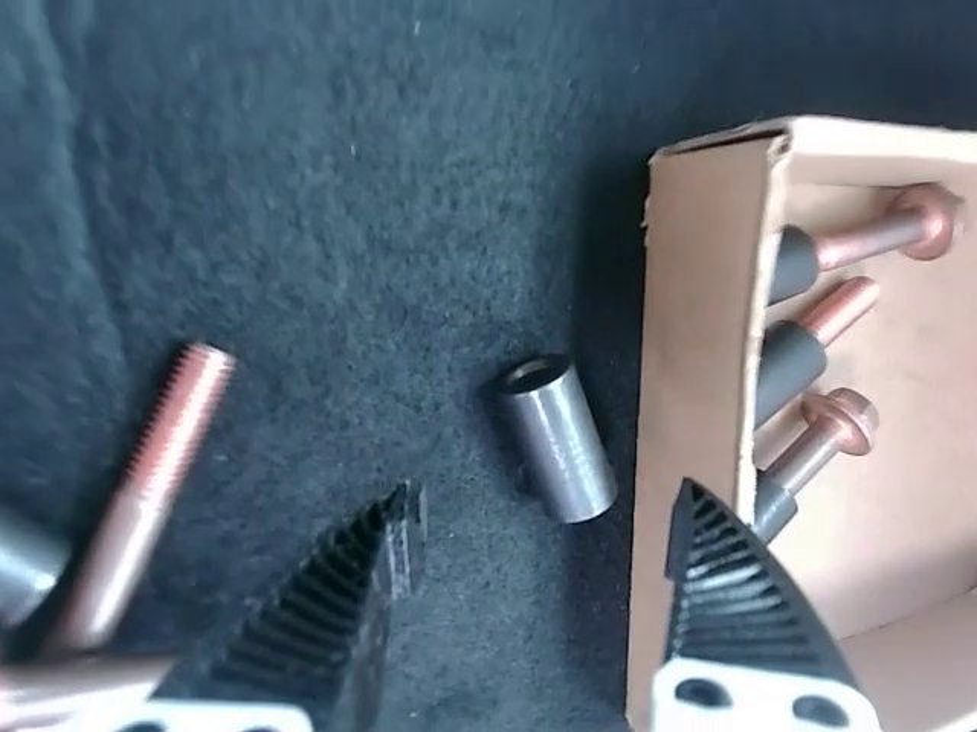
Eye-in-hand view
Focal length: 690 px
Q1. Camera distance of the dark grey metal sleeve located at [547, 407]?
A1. 16.4 centimetres

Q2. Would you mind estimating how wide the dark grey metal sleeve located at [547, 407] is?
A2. 1.9 centimetres

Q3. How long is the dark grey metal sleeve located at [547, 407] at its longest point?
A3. 4.4 centimetres

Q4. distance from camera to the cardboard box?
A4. 24.2 centimetres

